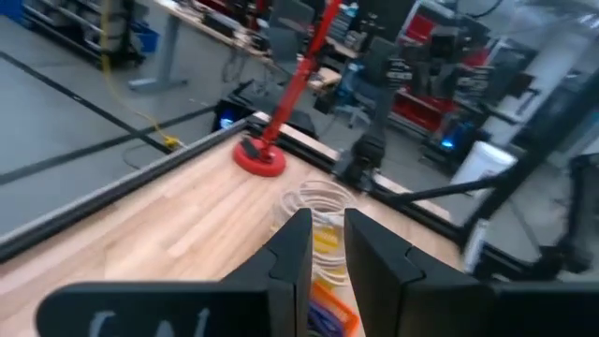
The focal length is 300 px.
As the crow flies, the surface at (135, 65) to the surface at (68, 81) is 89 centimetres.
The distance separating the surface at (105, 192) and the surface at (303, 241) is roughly 56 centimetres.
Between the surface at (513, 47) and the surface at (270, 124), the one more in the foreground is the surface at (270, 124).
